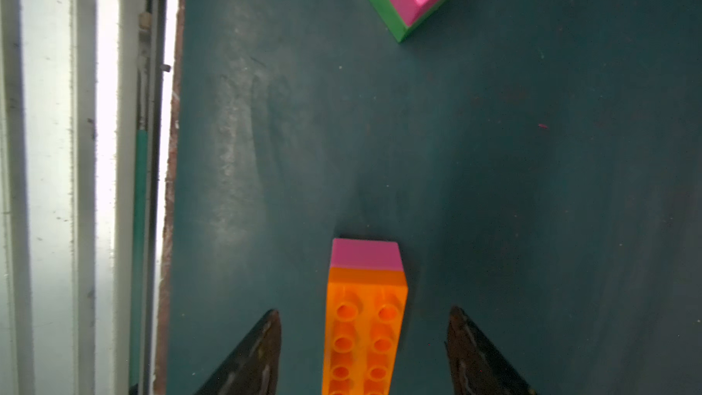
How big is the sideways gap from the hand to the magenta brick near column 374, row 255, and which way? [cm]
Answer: right by 0.5
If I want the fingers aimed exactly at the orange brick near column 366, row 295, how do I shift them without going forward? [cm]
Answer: right by 0.0 / up by 0.2
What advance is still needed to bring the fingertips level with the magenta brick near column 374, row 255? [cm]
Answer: 3.4
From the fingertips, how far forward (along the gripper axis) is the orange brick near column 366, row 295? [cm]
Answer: 1.3
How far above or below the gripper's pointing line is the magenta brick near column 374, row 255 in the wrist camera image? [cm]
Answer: up by 0.4
